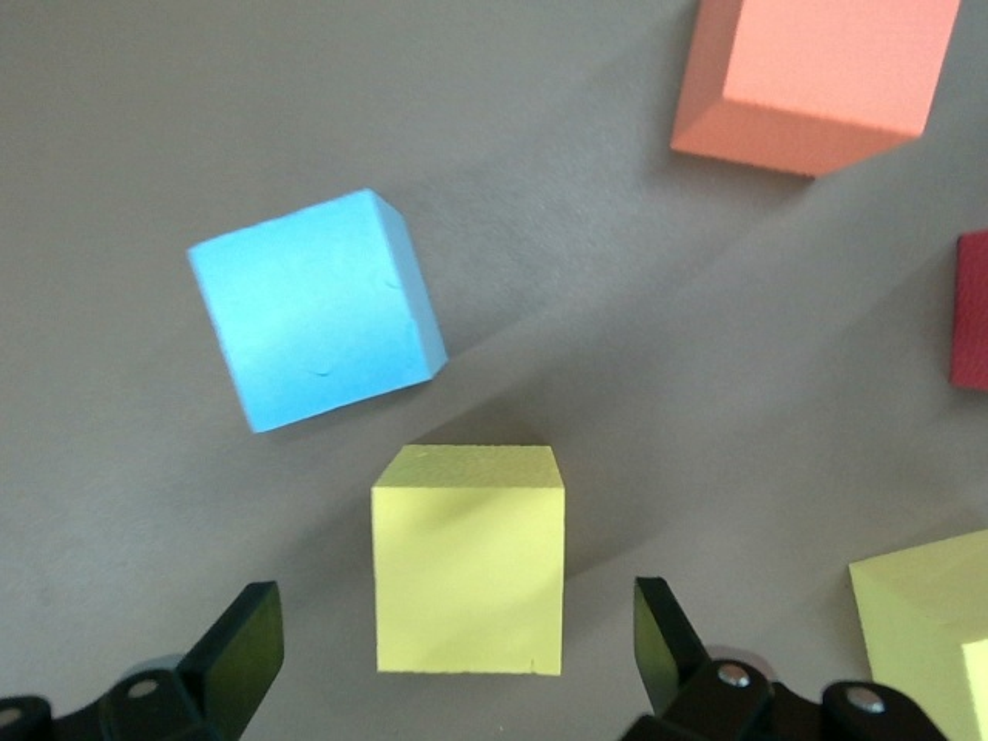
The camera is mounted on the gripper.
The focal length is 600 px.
If the yellow block seen at (466,558) were nudged slightly leftward in the image, would it get farther sideways from the orange block seen at (818,79)?
A. yes B. no
A
To look directly at the orange block seen at (818,79), should a person sharing the camera's viewpoint turn right or left?
A. right B. left
A
To touch the light blue block seen at (317,309) and then the yellow block seen at (466,558), should the gripper travel to the right or left?
A. right B. left
A
If a vertical line through the gripper splits the frame and I delete the piece holding the light blue block seen at (317,309), is it the left or right piece that gets deleted?
A. left B. right
A
In image coordinates where y increases downward, which object has the smaller y value: the yellow block seen at (466,558) or the light blue block seen at (317,309)?
A. the light blue block B. the yellow block
A
